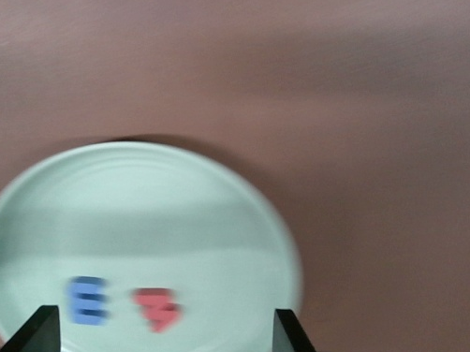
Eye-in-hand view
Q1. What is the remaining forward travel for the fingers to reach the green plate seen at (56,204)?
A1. ~7.2 cm

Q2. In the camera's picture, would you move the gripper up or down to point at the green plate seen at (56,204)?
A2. up

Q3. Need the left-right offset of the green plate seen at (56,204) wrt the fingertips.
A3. left: 7.5 cm

